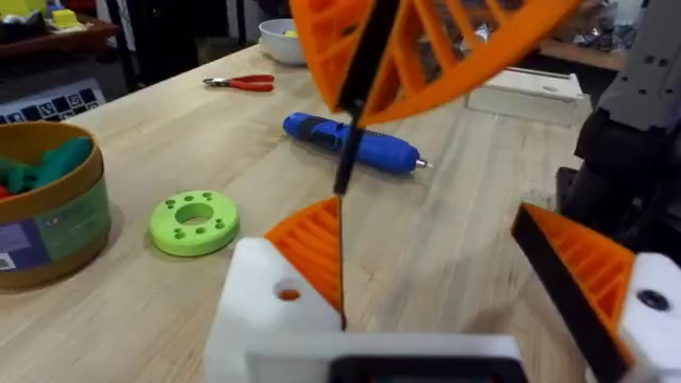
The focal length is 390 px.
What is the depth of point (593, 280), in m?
0.162
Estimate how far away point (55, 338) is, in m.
0.301
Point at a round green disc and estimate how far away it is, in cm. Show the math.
Position in the image: (171, 228)
Endpoints: (148, 223), (239, 223)
Apparent size = 239 - 148 = 91 px
Actual size ≈ 8.8 cm
Depth = focal length · actual size / apparent size = 390 · 8.8 / 91 = 37.7 cm
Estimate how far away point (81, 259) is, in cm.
35.2
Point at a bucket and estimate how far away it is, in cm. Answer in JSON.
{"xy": [64, 217], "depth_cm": 31.8}
